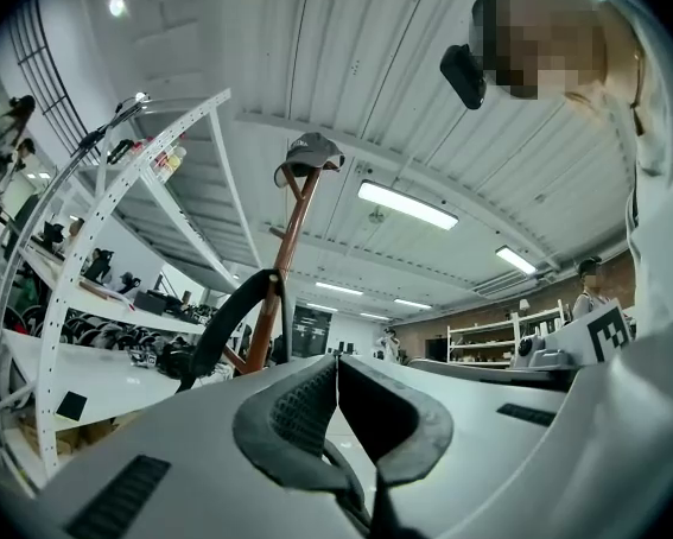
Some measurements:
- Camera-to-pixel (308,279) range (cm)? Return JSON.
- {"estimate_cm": 455}
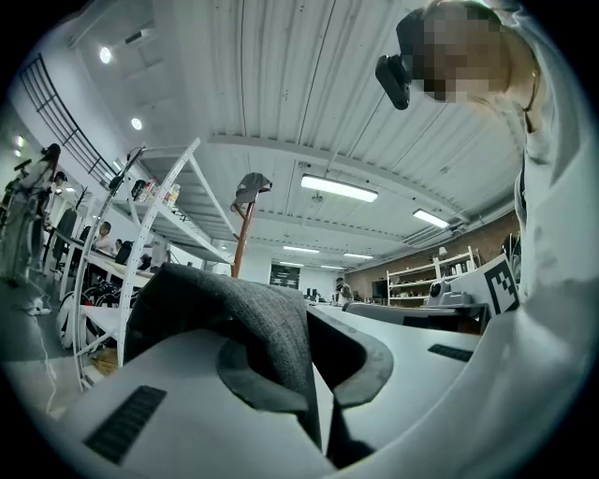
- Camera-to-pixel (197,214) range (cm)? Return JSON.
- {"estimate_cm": 158}
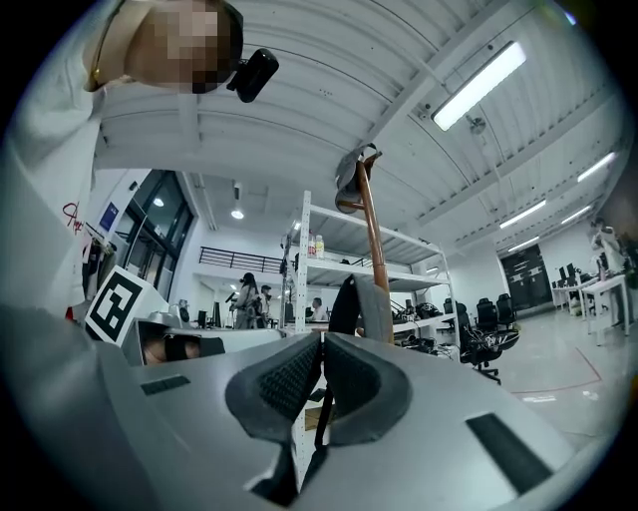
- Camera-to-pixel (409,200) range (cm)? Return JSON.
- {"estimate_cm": 228}
